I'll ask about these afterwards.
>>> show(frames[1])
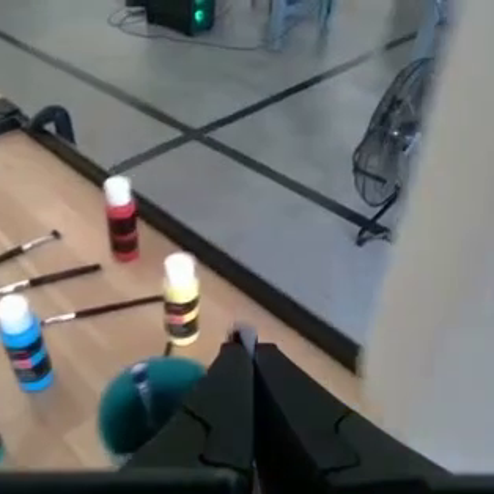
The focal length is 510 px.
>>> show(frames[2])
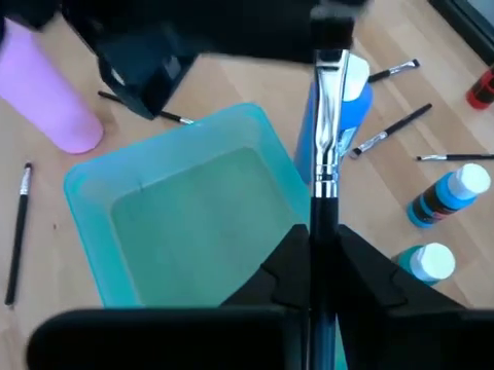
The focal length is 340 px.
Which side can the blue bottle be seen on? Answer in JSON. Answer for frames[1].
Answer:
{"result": "left"}
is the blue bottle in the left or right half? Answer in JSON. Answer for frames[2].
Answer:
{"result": "right"}
